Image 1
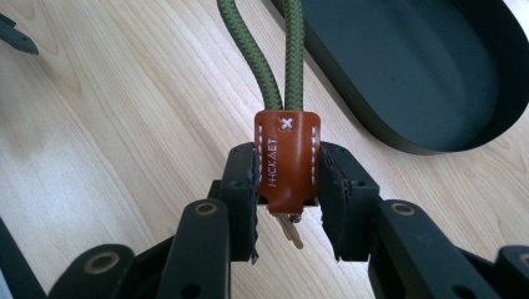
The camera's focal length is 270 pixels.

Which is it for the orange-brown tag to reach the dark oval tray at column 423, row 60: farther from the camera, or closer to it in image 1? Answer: farther
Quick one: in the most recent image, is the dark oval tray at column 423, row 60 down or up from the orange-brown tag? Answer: up
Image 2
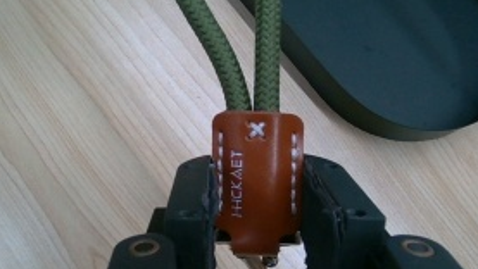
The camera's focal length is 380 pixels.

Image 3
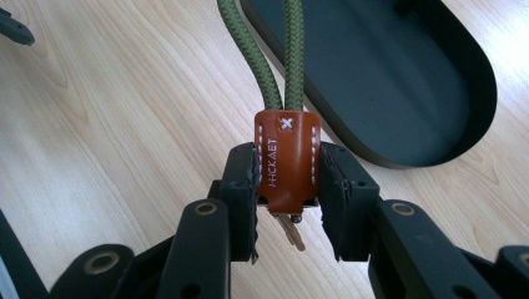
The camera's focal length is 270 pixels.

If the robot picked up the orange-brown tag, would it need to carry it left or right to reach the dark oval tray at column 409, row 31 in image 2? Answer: right
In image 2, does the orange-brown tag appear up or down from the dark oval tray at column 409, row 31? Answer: down
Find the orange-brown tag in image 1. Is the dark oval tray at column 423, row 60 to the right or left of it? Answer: right
